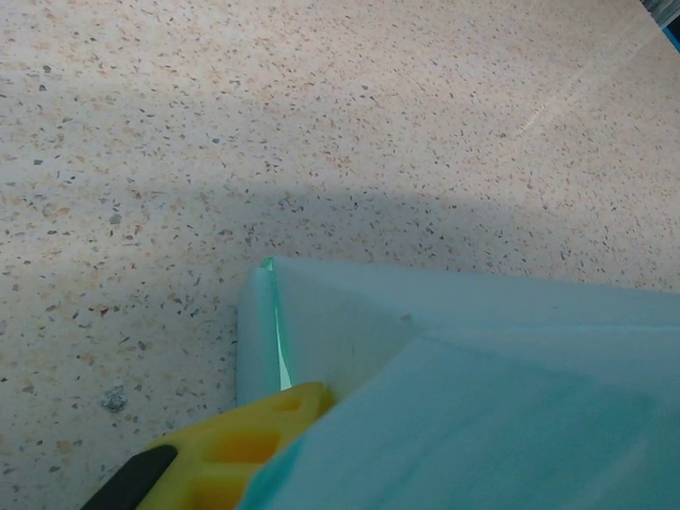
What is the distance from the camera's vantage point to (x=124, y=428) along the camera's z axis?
5.43 inches

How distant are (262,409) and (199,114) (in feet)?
0.569

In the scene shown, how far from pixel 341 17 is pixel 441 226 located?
171 mm

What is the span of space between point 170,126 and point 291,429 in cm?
17.4

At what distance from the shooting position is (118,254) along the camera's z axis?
0.534ft

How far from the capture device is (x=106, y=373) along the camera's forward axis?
0.470 ft

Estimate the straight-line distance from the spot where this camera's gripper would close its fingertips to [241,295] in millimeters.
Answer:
86

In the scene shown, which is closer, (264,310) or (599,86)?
(264,310)

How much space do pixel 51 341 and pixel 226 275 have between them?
0.065 meters

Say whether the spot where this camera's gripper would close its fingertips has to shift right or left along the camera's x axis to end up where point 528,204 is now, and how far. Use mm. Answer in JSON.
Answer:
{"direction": "right", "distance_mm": 123}

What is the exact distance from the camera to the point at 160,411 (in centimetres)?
14.4

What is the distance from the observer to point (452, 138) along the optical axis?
0.273m

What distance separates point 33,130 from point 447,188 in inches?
8.26

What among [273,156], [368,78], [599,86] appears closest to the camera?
[273,156]

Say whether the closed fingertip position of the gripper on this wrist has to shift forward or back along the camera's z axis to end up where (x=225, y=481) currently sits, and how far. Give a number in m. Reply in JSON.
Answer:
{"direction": "back", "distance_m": 0.035}

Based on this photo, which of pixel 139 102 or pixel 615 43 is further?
pixel 615 43

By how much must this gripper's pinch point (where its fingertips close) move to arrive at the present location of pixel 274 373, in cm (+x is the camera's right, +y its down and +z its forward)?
(-2.3, 0.5, 4.3)

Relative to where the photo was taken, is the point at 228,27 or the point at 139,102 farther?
the point at 228,27

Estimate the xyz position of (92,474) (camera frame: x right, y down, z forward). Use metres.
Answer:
(-0.078, 0.070, 0.130)

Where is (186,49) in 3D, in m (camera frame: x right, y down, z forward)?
(-0.084, -0.112, 0.224)

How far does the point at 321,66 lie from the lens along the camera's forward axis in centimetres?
25.8

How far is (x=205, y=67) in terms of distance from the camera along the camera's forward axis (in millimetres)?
223

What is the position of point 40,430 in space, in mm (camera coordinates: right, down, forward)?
(-95, 56, 130)

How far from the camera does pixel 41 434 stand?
0.130m

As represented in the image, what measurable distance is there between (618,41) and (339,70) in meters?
0.399

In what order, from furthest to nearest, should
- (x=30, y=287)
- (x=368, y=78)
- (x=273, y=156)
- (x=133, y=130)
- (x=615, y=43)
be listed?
(x=615, y=43), (x=368, y=78), (x=273, y=156), (x=133, y=130), (x=30, y=287)

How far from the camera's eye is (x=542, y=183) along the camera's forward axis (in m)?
0.289
